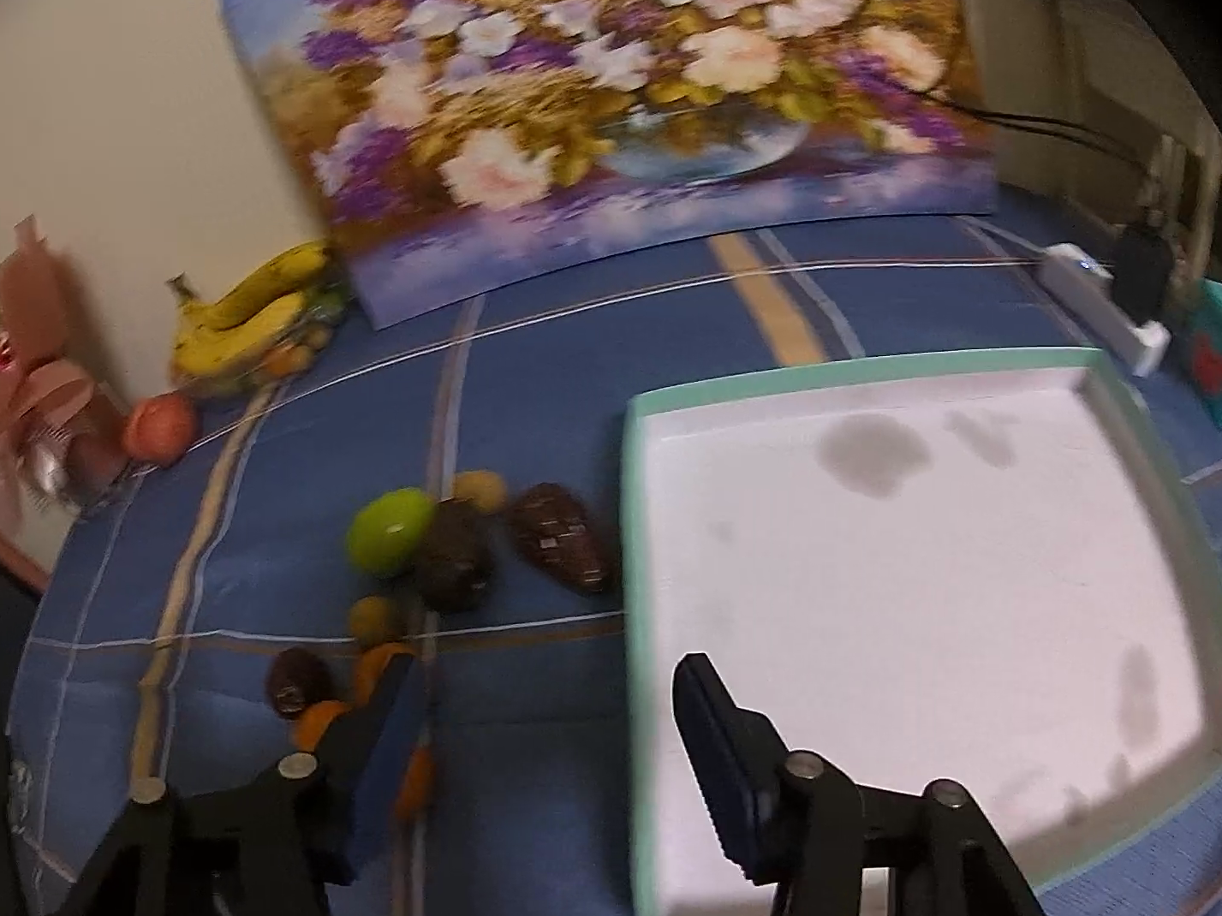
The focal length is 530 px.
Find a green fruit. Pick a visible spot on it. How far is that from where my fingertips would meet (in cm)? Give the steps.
Where the fingertips would meet: pixel (549, 673), depth ≈ 12.9 cm
Green fruit: pixel (387, 530), depth ≈ 24.7 cm
Ahead = object depth - fingertip depth = 24.7 - 12.9 = 11.8 cm
Right of the fingertips ≈ -7.8 cm
Down from the fingertips ≈ -3.6 cm
Straight-line distance = sqrt(ahead^2 + right^2 + down^2) = sqrt(11.8^2 + (-7.8)^2 + (-3.6)^2) = 14.6 cm
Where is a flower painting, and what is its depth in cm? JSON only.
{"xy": [487, 112], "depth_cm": 29.7}
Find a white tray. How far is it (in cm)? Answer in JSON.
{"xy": [944, 564], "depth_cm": 17.5}
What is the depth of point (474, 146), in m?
0.318
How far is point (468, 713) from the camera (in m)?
0.215
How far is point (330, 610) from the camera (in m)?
0.270
